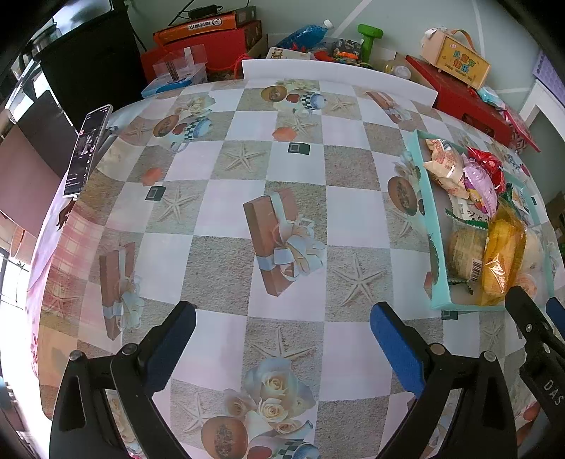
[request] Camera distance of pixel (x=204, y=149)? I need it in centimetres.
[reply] 24.1 cm
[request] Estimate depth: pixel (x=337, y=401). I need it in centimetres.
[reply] 13.6 cm
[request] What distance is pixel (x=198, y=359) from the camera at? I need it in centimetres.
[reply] 15.1 cm
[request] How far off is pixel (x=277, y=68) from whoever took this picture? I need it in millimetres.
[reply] 316 mm
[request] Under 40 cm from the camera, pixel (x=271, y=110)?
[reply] Yep
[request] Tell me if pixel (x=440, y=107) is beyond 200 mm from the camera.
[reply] Yep
